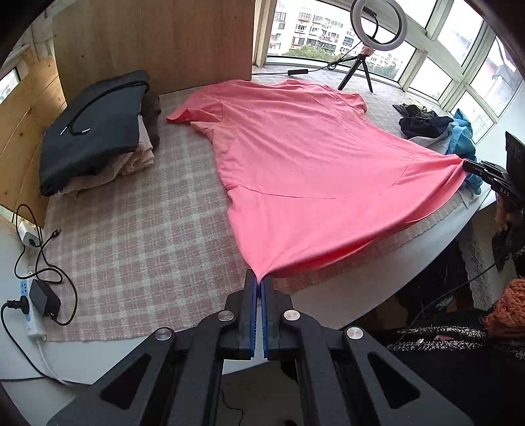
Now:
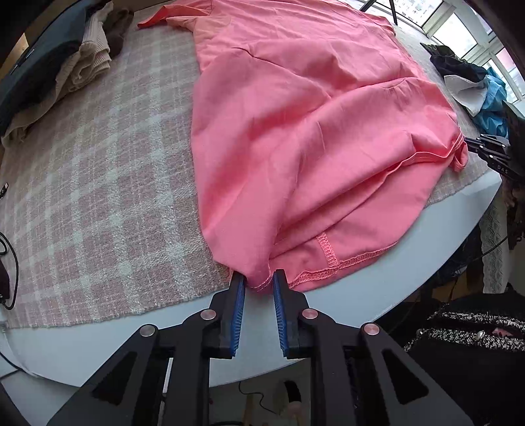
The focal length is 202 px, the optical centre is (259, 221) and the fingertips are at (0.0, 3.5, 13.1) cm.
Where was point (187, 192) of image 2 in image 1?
[214, 241]
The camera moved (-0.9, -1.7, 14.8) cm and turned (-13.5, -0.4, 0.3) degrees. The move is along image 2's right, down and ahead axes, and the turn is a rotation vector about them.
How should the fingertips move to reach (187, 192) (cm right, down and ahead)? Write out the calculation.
In image 1: (214, 241)
Lens distortion: small
Without the rotation = (214, 241) rotated by (13.5, 0.4, -0.3) degrees = (215, 193)
Parallax in x = 215 - 187 = 28 px
Pixels from centre = 215 - 259 = -44 px
Depth = (focal length * move right - pixels from centre * move ahead) / parallax = (202 * (-0.9) - (-44) * 14.8) / 28 = (-181.8 - (-651.2)) / 28 = 469.4 / 28 = 16.8 cm
Right of the camera ~ -6.3 cm
Down from the camera ~ -2.5 cm
From the fingertips = (right, down, depth) - fingertips = (-6.3, -2.5, 16.8) - (0.0, 3.5, 13.1) = (-6.3, -6.0, 3.7) cm
Between the fingers? no
